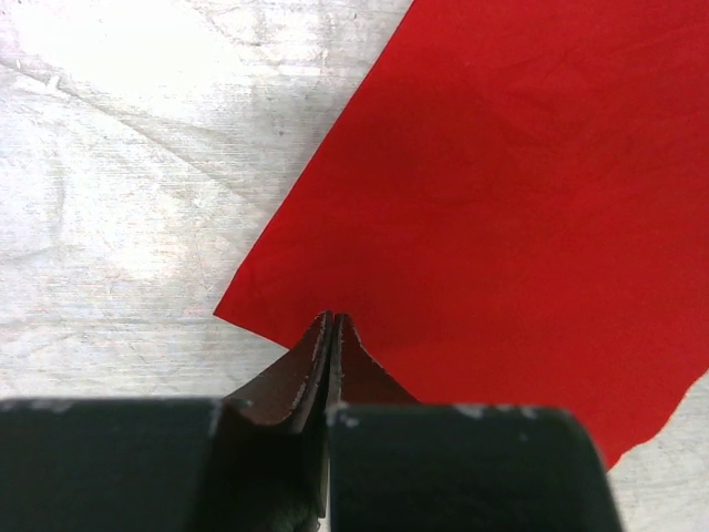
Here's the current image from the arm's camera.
Tell me the distance from the viewpoint to the surface at (x=647, y=346). Measure in mm. -> Approximately 189 mm.
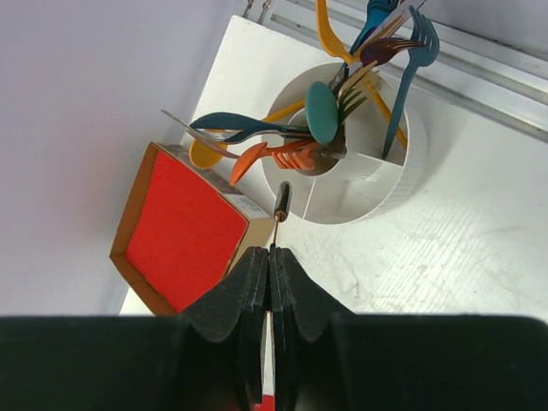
Tell me the distance from the viewpoint to the surface at (x=450, y=39). Measure in mm. -> Approximately 386 mm.
